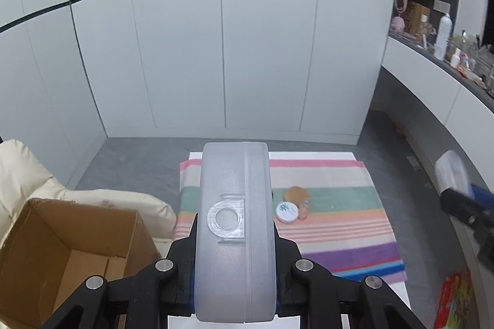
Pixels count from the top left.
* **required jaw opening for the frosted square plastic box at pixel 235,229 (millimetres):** 28
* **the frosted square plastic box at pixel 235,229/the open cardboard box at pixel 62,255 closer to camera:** frosted square plastic box
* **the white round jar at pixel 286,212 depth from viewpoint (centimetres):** 54
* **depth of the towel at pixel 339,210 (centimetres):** 56
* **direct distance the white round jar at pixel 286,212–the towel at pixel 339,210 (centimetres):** 15
